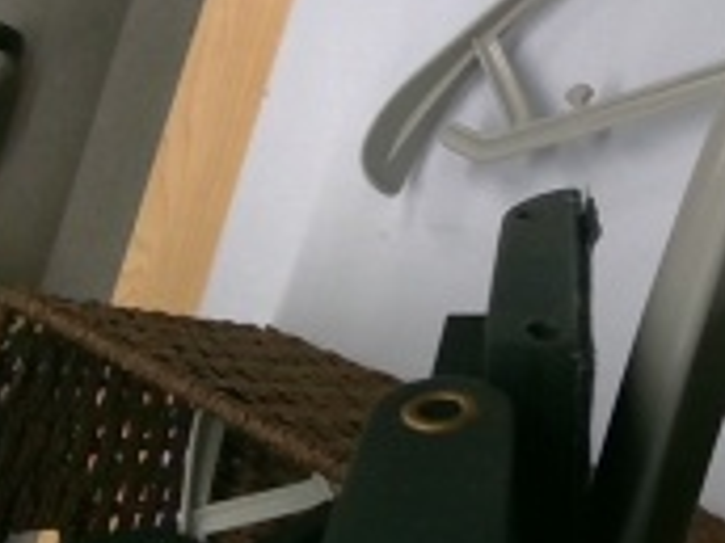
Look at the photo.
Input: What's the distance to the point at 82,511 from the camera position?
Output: Its depth is about 381 millimeters.
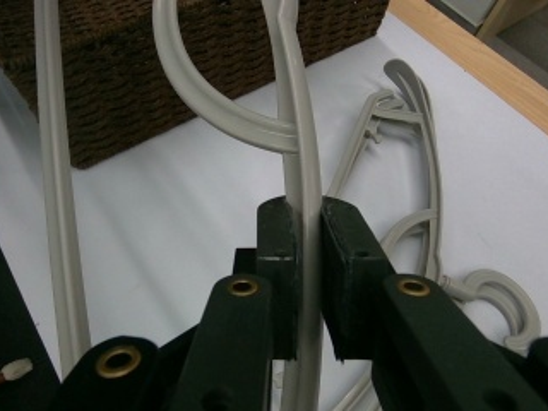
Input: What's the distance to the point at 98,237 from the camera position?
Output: Its depth is about 296 millimeters.
